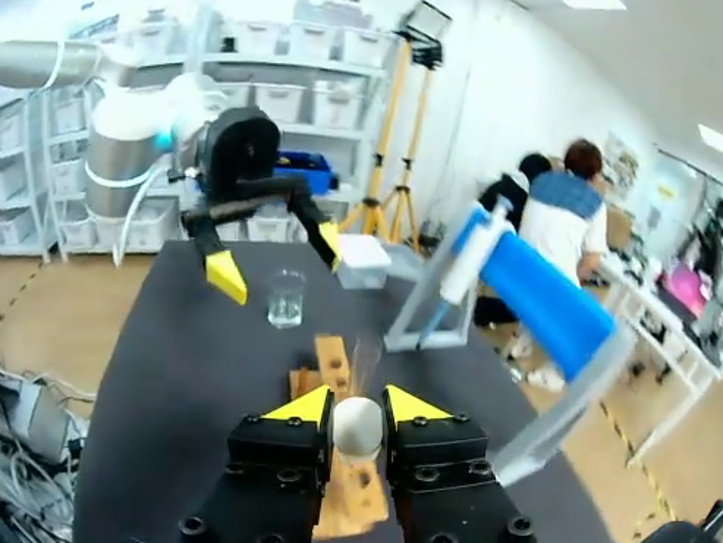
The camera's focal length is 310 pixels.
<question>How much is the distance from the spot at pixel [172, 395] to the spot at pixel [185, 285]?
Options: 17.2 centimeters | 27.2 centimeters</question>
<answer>27.2 centimeters</answer>
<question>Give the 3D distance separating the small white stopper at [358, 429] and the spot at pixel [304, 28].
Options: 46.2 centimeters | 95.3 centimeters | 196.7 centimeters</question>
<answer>196.7 centimeters</answer>
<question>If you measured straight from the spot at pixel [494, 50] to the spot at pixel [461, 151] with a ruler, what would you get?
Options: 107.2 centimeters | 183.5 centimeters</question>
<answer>107.2 centimeters</answer>
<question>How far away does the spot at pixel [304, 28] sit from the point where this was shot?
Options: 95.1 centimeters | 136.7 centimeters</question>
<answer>136.7 centimeters</answer>
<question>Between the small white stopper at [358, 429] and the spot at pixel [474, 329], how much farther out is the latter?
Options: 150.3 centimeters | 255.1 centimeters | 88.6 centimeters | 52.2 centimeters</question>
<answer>52.2 centimeters</answer>
